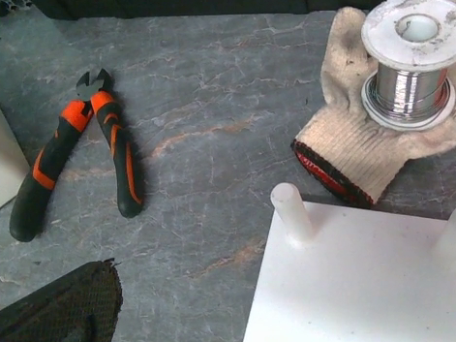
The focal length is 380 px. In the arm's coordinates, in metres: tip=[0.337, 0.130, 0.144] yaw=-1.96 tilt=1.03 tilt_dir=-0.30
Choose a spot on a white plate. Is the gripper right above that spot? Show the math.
White plate: pixel (357, 305)
Where the gripper would land: (320, 329)
Error right in the image: about 0.021 m
Error up in the image: about 0.011 m
Image right, in the arm's axes = (cos(yaw), sin(yaw)) = (cos(-1.96), sin(-1.96)) = (-0.379, -0.925)
Image up, in the arm's axes = (-sin(yaw), cos(yaw)) = (0.925, -0.379)
Move = error right * image right + error up * image up = 0.021 * (-0.379, -0.925) + 0.011 * (0.925, -0.379) = (0.002, -0.024) m
Target = tip + move = (0.337, 0.130) + (0.002, -0.024) = (0.339, 0.106) m
Length of the move = sqrt(0.002^2 + (-0.024)^2) = 0.024 m
Lined up (within 0.02 m)? 0.024 >= 0.02, so no
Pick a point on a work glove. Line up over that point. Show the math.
Work glove: pixel (365, 146)
Where the gripper would land: (320, 329)
Error right in the image: about 0.035 m
Error up in the image: about 0.106 m
Image right, in the arm's axes = (cos(yaw), sin(yaw)) = (cos(-1.96), sin(-1.96)) = (-0.379, -0.925)
Image up, in the arm's axes = (-sin(yaw), cos(yaw)) = (0.925, -0.379)
Move = error right * image right + error up * image up = 0.035 * (-0.379, -0.925) + 0.106 * (0.925, -0.379) = (0.085, -0.073) m
Target = tip + move = (0.337, 0.130) + (0.085, -0.073) = (0.422, 0.057) m
Length of the move = sqrt(0.085^2 + (-0.073)^2) = 0.112 m
Lined up before the move (within 0.02 m)? 0.112 >= 0.02, so no
